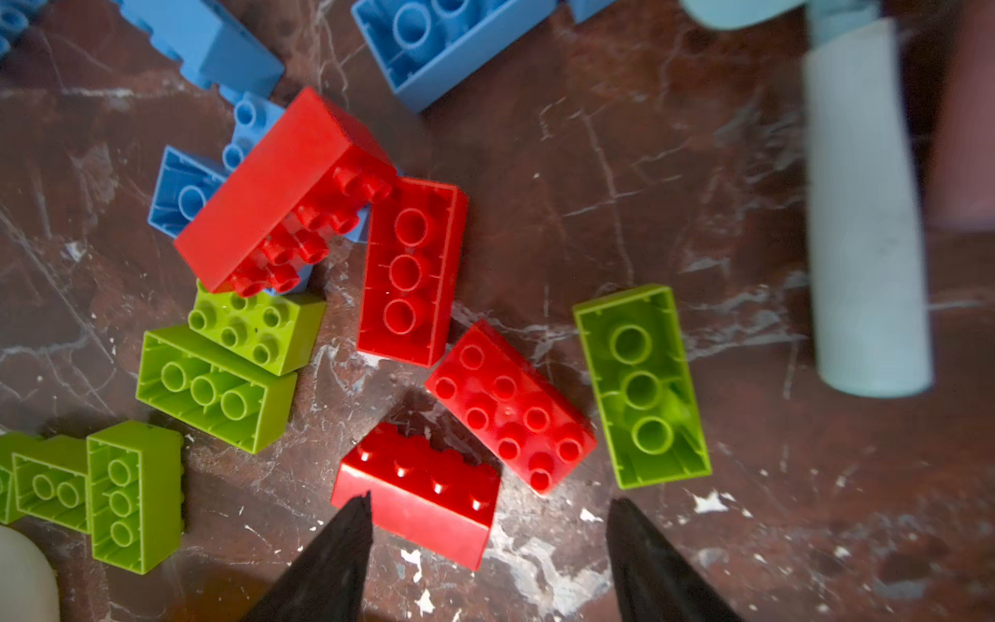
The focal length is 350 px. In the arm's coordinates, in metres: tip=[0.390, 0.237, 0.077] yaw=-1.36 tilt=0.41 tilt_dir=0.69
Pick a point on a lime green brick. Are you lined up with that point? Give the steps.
Lime green brick: at (264, 327)
Where the gripper would land: (502, 439)
Gap right in the picture ≈ -0.098 m
Gap up in the picture ≈ 0.039 m
Picture right, in the arm's axes = (cos(yaw), sin(yaw)) = (cos(-1.36), sin(-1.36)) = (0.209, -0.978)
Picture up, in the arm's axes = (-sin(yaw), cos(yaw)) = (0.978, 0.209)
Move = gap right · picture right + gap up · picture up = -0.098 · (0.209, -0.978) + 0.039 · (0.978, 0.209) = (0.018, 0.104) m
Target = tip + move = (0.390, 0.237) + (0.018, 0.104) = (0.408, 0.341) m
Length of the move = √(0.018² + 0.104²) = 0.106 m
Lined up (within 0.02 m)? 0.106 ≥ 0.02, so no
